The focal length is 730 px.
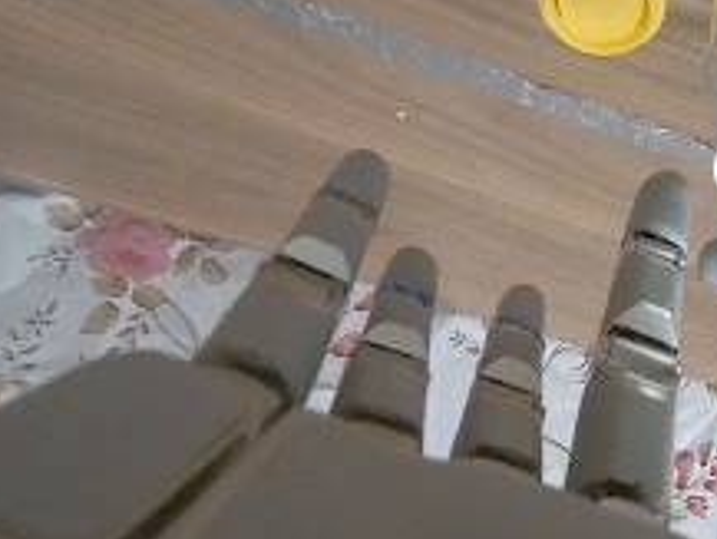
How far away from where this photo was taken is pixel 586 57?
0.303 metres

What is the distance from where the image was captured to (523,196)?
1.332 ft

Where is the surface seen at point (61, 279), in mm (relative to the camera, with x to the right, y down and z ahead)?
(-188, 7, 574)

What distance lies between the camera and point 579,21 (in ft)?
0.799

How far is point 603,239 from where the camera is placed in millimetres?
419

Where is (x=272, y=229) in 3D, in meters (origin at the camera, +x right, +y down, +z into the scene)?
(-0.051, -0.024, 0.535)

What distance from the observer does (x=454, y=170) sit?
0.405 metres

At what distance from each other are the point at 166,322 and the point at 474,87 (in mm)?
306

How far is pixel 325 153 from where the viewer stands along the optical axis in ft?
1.411

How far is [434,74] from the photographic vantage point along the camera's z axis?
1.134 feet

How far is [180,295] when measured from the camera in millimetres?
573

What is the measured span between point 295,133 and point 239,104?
0.030 m

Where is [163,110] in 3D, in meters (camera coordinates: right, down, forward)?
(-0.097, -0.078, 0.443)

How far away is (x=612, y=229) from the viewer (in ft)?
1.335
